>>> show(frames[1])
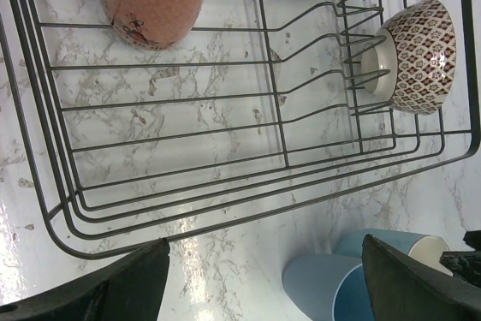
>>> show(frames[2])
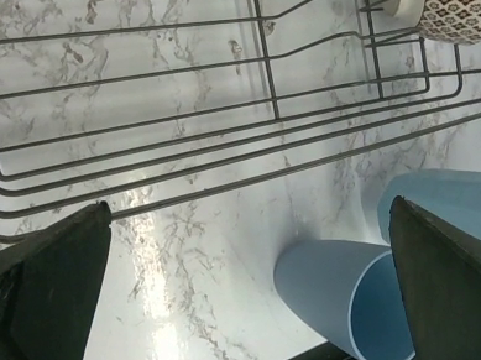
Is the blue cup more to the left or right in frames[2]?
right
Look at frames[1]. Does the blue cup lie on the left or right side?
right
